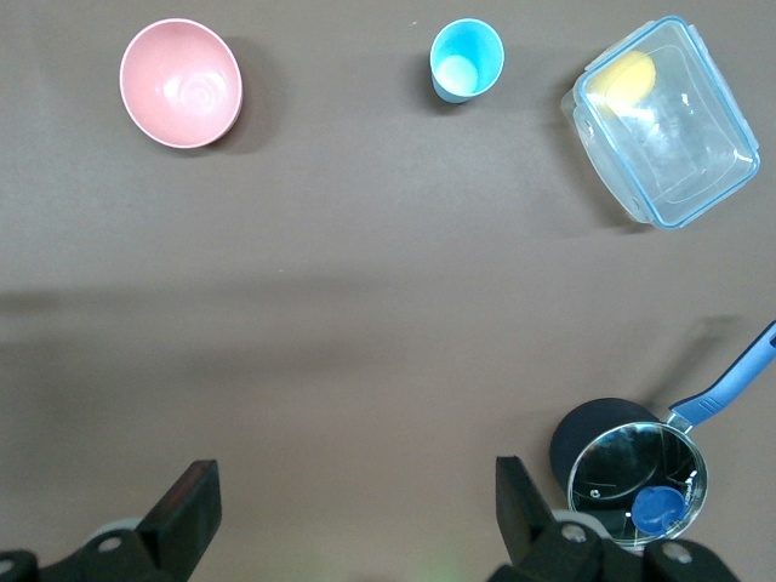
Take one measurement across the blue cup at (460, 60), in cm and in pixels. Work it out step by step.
Actual span: about 8.3 cm
Endpoints: (431, 60), (503, 60)
Span in pixels = 503 - 431 = 72 px
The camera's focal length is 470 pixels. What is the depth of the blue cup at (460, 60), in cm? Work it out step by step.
Distance = focal length * actual span / span in pixels = 470 * 8.3 / 72 = 54.2 cm
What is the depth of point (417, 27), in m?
0.554
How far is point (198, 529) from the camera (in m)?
0.132
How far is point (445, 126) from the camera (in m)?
0.575
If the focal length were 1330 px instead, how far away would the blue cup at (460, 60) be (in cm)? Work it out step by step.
Distance = focal length * actual span / span in pixels = 1330 * 8.3 / 72 = 153.3 cm
